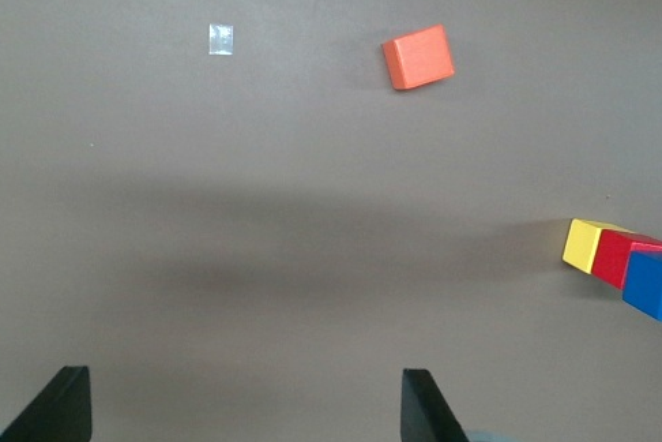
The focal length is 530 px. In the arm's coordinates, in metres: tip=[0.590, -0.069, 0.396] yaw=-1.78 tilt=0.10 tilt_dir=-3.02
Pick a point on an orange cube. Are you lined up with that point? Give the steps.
Orange cube: at (417, 57)
Going straight down, the gripper lands at: (258, 170)
Gap right in the picture ≈ 0.155 m
Gap up in the picture ≈ 0.113 m
Picture right, in the arm's axes = (cos(yaw), sin(yaw)) = (cos(-1.78), sin(-1.78)) = (-0.208, -0.978)
Picture up, in the arm's axes = (-sin(yaw), cos(yaw)) = (0.978, -0.208)
Move = gap right × picture right + gap up × picture up = 0.155 × (-0.208, -0.978) + 0.113 × (0.978, -0.208) = (0.078, -0.175) m
Goal = tip + move = (0.590, -0.069) + (0.078, -0.175) = (0.668, -0.244) m
Length of the move = √(0.078² + (-0.175)²) = 0.192 m
Lined up (within 0.02 m)? 0.192 ≥ 0.02, so no
